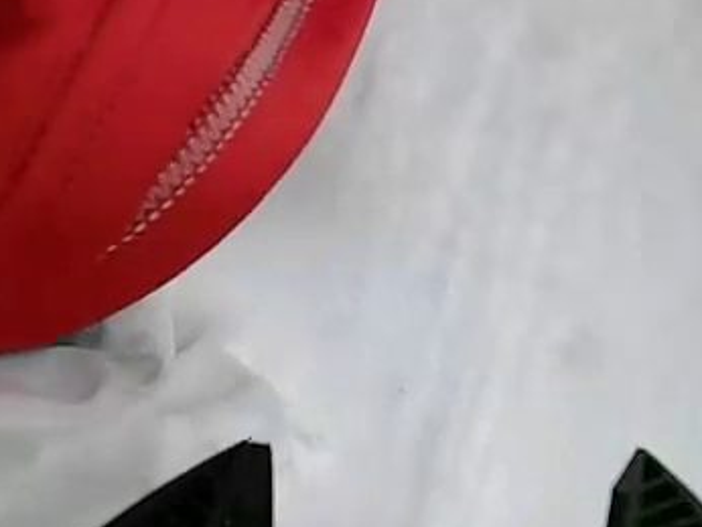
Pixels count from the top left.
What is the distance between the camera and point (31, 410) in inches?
~5.3 inches
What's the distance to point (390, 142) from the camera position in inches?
~7.6 inches
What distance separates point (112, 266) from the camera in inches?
~5.3 inches
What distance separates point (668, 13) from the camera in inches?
~7.4 inches
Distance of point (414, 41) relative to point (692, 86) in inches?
~2.2 inches
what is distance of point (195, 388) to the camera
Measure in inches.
~7.2 inches
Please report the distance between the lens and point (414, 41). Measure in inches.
~7.5 inches
